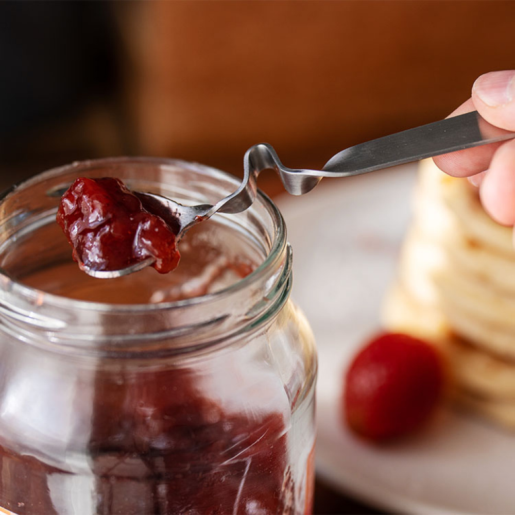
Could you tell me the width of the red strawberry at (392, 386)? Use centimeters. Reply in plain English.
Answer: The red strawberry at (392, 386) is approximately 3 cm in width.
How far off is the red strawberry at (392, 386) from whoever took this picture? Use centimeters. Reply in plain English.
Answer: The distance between the lens and the red strawberry at (392, 386) is 36 cm.
